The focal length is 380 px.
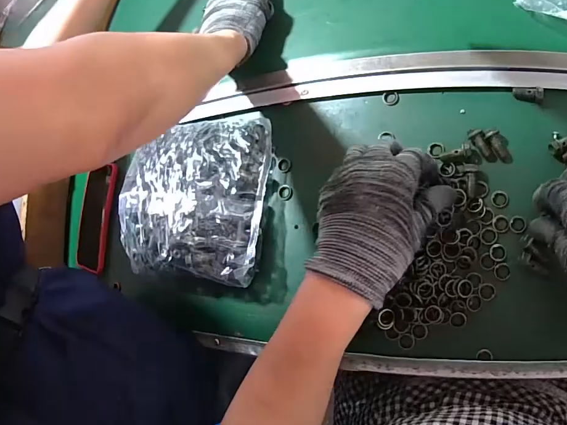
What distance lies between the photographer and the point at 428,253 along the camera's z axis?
11.79 inches

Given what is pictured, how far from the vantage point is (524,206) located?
27.5 centimetres

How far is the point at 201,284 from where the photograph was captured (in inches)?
16.65

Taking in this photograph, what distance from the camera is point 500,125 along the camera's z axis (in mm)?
295

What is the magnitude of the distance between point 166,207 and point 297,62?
0.212 meters

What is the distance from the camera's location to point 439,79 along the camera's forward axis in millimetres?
320

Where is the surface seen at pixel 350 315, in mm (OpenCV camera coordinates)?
(44, 69, 246)

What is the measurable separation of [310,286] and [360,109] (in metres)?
0.193

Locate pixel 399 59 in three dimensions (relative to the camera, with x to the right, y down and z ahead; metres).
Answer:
(0.106, -0.153, 0.340)

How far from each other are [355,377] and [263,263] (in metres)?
0.189

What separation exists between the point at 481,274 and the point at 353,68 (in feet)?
0.776

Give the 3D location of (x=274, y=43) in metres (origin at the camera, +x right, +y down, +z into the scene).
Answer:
(-0.020, -0.196, 0.415)

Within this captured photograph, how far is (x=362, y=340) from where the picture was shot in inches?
12.78

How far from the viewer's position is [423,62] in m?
0.327

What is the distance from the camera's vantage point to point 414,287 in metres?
0.298

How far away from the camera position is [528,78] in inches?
11.03
